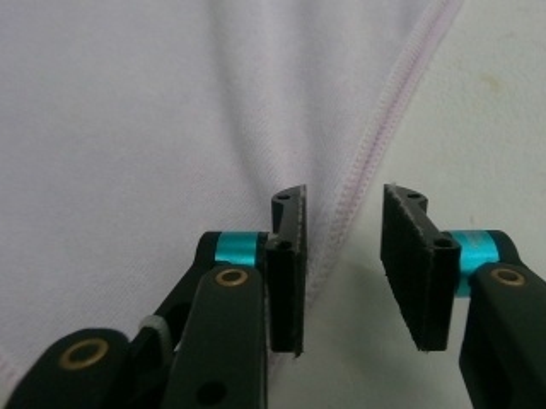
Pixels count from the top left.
The distance between the lens and the point at x=267, y=72 is 16.1 centimetres.
From the camera, the point at x=133, y=106 is more distant than the point at x=377, y=224 by 4.1 centimetres.
In this image, the depth of the point at x=453, y=208 is roughly 11.8 centimetres.
The range from the camera to the point at x=120, y=190 is 13.9 centimetres.
From the point at x=120, y=190 to the point at x=453, y=208 it is 11.7 centimetres.
The point at x=2, y=132 appears at a camera distance of 16.2 centimetres.
Measured point to point, the point at x=267, y=72 and the point at x=125, y=244 are 9.1 centimetres apart.
Looking through the camera, the point at x=125, y=244 is about 12.8 centimetres away.
